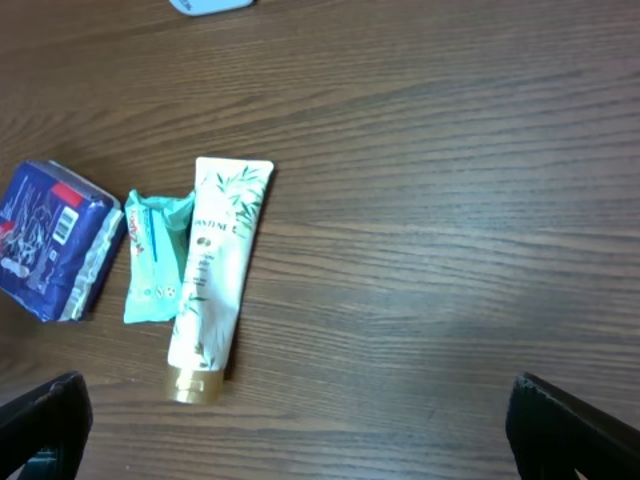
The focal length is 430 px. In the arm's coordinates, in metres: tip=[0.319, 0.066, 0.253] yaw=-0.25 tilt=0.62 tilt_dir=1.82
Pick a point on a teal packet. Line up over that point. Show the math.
Teal packet: at (159, 214)
Going straight down, the gripper lands at: (406, 315)
Gap right in the image ~ -0.213 m
Gap up in the image ~ 0.087 m
Image right, in the arm's axes = (cos(yaw), sin(yaw)) = (cos(-0.25), sin(-0.25)) = (0.969, -0.247)
Image up, in the arm's axes = (-sin(yaw), cos(yaw)) = (0.247, 0.969)
Move = gap right * image right + gap up * image up = -0.213 * (0.969, -0.247) + 0.087 * (0.247, 0.969) = (-0.185, 0.137) m
Target = tip + move = (0.319, 0.066) + (-0.185, 0.137) = (0.134, 0.203) m
Distance to move = sqrt((-0.185)**2 + 0.137**2) = 0.230 m
Lined up before moving (within 0.02 m)? 0.230 >= 0.02, so no
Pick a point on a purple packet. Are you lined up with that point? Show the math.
Purple packet: at (50, 246)
Going straight down, the gripper lands at: (406, 315)
Gap right in the image ~ -0.318 m
Gap up in the image ~ 0.058 m
Image right, in the arm's axes = (cos(yaw), sin(yaw)) = (cos(-0.25), sin(-0.25)) = (0.969, -0.247)
Image up, in the arm's axes = (-sin(yaw), cos(yaw)) = (0.247, 0.969)
Move = gap right * image right + gap up * image up = -0.318 * (0.969, -0.247) + 0.058 * (0.247, 0.969) = (-0.294, 0.135) m
Target = tip + move = (0.319, 0.066) + (-0.294, 0.135) = (0.025, 0.201) m
Distance to move = sqrt((-0.294)**2 + 0.135**2) = 0.324 m
Lined up (within 0.02 m)? 0.324 >= 0.02, so no
